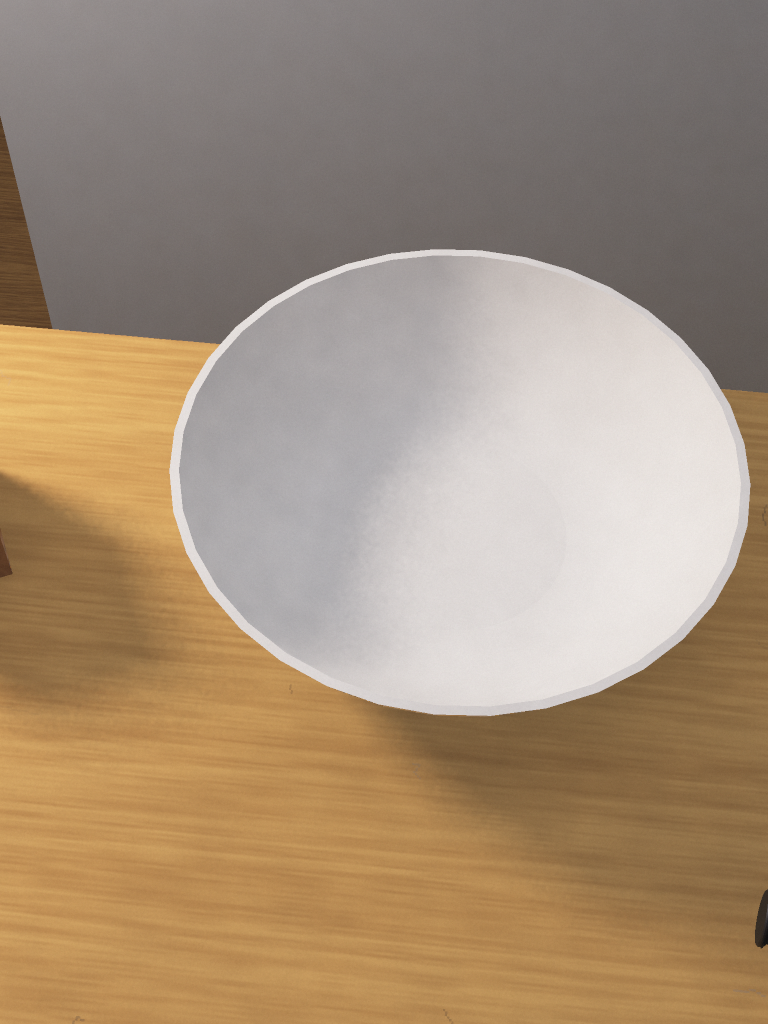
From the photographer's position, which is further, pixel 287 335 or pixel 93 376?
pixel 93 376

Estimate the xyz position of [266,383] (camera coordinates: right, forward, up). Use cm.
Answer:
(-4.1, 52.6, 4.5)

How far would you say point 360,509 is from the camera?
52.6 cm

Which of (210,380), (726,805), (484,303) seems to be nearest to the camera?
(726,805)

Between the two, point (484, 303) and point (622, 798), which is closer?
point (622, 798)

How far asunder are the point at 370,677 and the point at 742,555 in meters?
0.143

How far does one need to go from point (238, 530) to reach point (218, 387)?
5.0cm

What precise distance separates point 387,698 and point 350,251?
24.96 inches

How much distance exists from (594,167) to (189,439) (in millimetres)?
527

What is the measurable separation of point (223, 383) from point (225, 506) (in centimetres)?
4.3

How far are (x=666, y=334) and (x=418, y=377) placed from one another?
0.296 feet

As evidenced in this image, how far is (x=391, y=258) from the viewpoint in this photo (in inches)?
21.09

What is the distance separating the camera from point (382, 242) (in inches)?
40.00

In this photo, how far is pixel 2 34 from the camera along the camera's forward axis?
2.978ft

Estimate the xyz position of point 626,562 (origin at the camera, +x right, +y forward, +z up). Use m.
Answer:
(0.081, 0.507, -0.017)

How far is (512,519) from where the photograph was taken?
524 mm

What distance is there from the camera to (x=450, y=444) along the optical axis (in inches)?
21.36

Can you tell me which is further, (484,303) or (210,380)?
(484,303)

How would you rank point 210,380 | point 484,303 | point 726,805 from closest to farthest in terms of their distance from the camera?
point 726,805 < point 210,380 < point 484,303

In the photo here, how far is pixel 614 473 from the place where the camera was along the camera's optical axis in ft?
1.730

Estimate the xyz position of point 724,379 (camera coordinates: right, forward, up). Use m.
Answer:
(0.245, 1.092, 0.095)

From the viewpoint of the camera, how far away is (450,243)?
101.0cm

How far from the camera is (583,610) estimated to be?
500 mm
